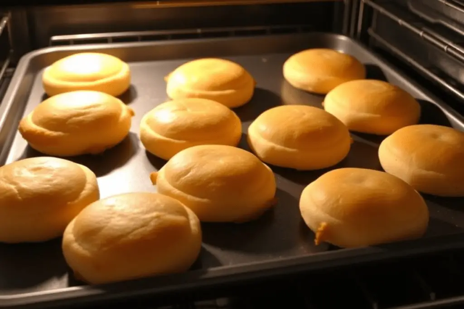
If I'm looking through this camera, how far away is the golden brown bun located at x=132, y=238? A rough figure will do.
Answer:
497 millimetres
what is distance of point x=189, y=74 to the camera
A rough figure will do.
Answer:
715 millimetres
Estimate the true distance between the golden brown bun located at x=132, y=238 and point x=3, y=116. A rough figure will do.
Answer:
206 millimetres
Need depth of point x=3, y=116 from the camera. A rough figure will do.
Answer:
644 millimetres
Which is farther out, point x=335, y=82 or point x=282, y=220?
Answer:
point x=335, y=82
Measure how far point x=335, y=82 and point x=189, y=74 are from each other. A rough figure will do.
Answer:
130 millimetres
